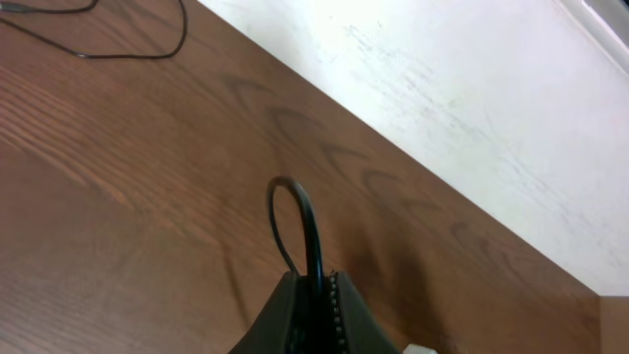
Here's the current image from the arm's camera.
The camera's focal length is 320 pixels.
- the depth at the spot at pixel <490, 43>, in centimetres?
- About 42.5 centimetres from the camera.
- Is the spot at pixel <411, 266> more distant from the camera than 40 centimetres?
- yes
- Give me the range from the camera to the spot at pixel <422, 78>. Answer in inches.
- Around 20.0 inches.
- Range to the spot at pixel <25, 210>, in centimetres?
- Close to 36.4 centimetres.
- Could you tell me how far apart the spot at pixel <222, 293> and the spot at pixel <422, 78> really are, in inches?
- Best guess: 17.4 inches.
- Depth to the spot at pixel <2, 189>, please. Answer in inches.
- The depth is 14.2 inches.
